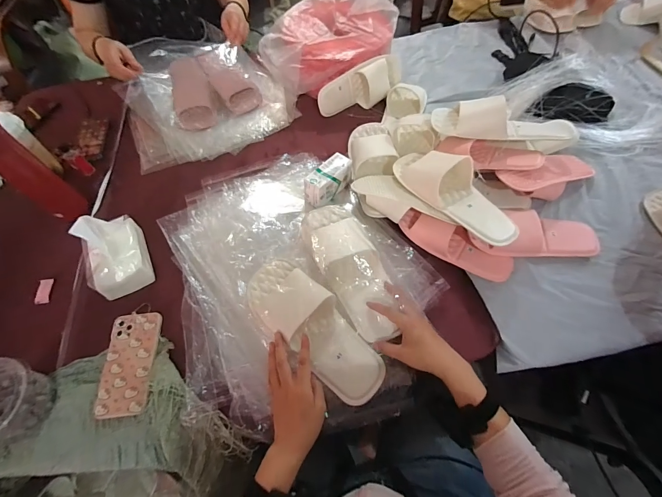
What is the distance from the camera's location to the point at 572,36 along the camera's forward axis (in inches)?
32.82

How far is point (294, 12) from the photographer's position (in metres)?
0.795

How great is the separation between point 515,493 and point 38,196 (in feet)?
3.024

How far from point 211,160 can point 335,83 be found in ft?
1.135

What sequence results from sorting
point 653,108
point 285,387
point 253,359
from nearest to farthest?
point 285,387
point 253,359
point 653,108

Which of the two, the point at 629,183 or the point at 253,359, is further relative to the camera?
the point at 629,183

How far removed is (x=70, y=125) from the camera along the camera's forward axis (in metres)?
0.849

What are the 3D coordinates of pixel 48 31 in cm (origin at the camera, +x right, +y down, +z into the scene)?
(-136.5, -104.4, 153.8)

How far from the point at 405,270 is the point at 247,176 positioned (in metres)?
0.394

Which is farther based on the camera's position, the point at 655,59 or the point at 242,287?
the point at 655,59

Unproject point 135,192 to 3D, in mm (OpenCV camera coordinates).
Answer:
(-429, -123, 699)

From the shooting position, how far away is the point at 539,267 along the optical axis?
1.900ft

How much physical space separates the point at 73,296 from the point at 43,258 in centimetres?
11.5

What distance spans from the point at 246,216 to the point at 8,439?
0.484 m

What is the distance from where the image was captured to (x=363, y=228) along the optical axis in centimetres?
61.6

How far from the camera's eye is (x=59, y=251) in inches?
24.57

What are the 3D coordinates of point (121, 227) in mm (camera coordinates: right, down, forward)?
(-383, -39, 582)

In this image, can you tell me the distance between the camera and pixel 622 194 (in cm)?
63.1

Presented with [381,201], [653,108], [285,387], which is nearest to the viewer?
[285,387]

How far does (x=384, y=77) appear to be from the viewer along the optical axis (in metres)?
0.773

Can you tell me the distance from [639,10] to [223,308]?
1.293 meters

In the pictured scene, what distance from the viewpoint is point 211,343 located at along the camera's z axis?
1.732 ft
